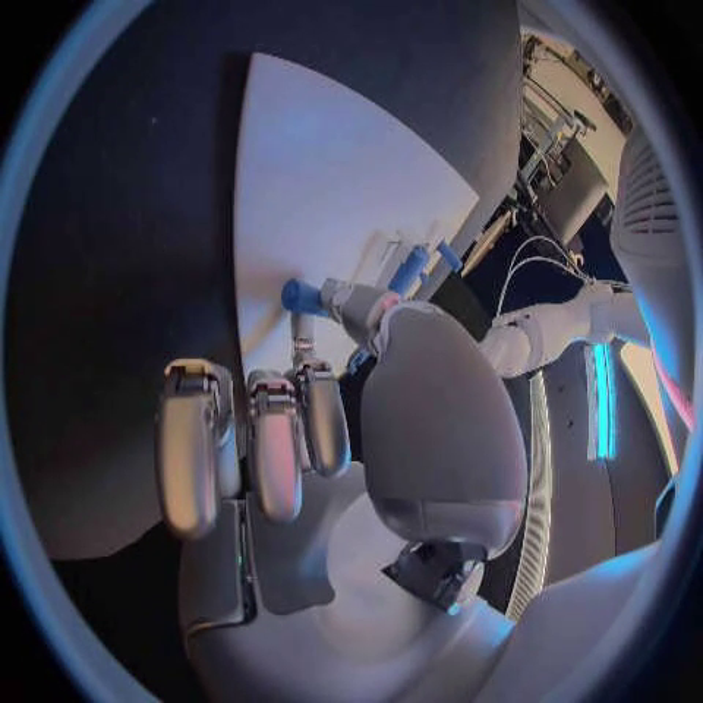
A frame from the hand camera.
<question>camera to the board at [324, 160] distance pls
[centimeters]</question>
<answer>7.4</answer>
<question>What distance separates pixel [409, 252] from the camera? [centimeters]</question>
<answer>16.8</answer>
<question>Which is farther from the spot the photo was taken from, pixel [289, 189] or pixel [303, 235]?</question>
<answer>pixel [303, 235]</answer>
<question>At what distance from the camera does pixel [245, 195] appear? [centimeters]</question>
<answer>6.2</answer>
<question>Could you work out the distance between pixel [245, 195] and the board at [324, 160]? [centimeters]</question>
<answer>3.8</answer>
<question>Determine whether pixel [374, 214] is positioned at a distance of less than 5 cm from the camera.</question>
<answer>No</answer>
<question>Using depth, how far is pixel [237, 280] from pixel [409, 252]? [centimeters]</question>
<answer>14.5</answer>
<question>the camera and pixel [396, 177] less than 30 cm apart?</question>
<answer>Yes</answer>
